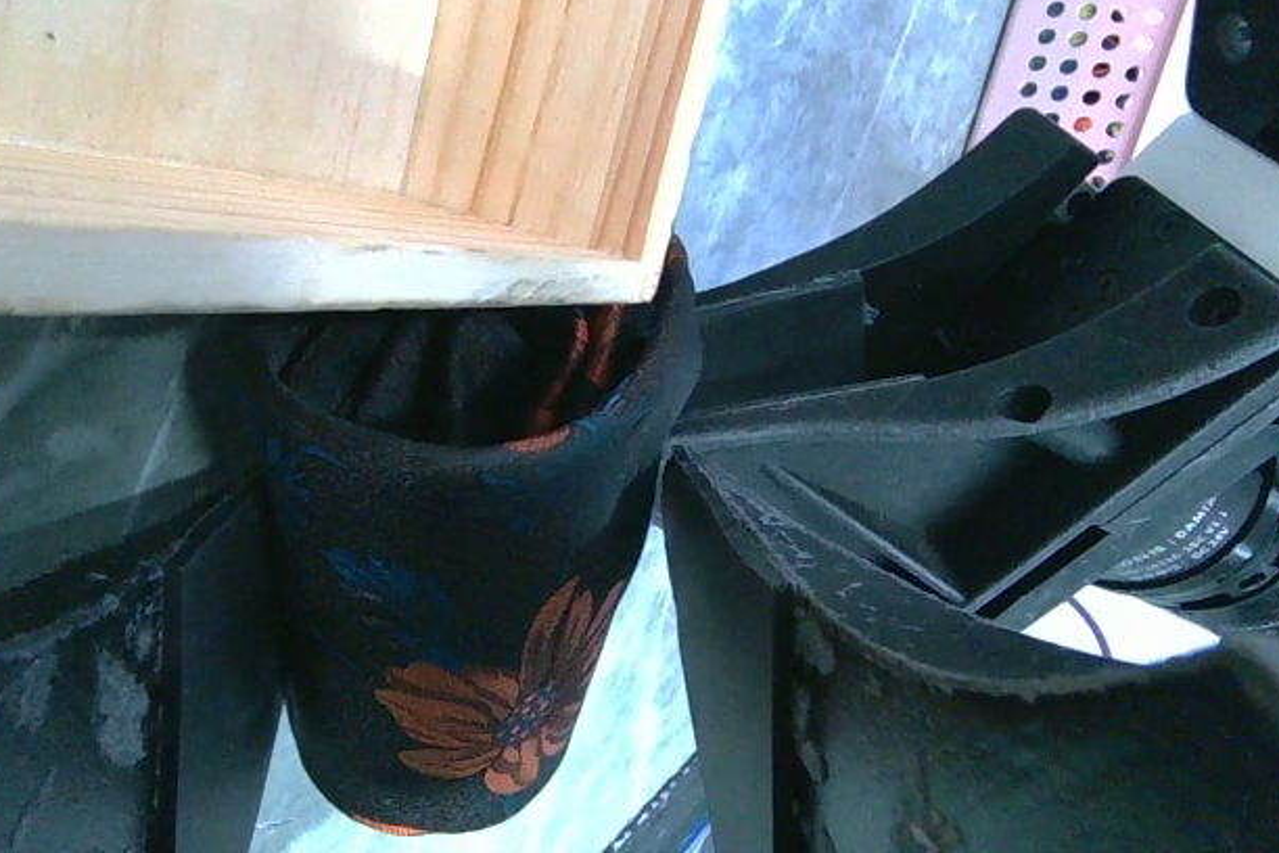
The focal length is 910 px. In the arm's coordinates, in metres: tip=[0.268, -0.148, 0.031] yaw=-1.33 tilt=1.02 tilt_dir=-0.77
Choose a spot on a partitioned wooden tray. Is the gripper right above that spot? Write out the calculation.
Partitioned wooden tray: at (44, 80)
Going straight down, the gripper lands at: (365, 415)
Offset right in the picture ≈ -0.050 m
Offset up in the picture ≈ 0.064 m
Picture right, in the arm's axes = (cos(yaw), sin(yaw)) = (cos(-1.33), sin(-1.33)) = (0.238, -0.971)
Picture up, in the arm's axes = (-sin(yaw), cos(yaw)) = (0.971, 0.238)
Move = offset right × picture right + offset up × picture up = -0.050 × (0.238, -0.971) + 0.064 × (0.971, 0.238) = (0.050, 0.064) m
Target = tip + move = (0.268, -0.148) + (0.050, 0.064) = (0.318, -0.084) m
Length of the move = √(0.050² + 0.064²) = 0.081 m
Lined up (within 0.02 m)? 0.081 ≥ 0.02, so no
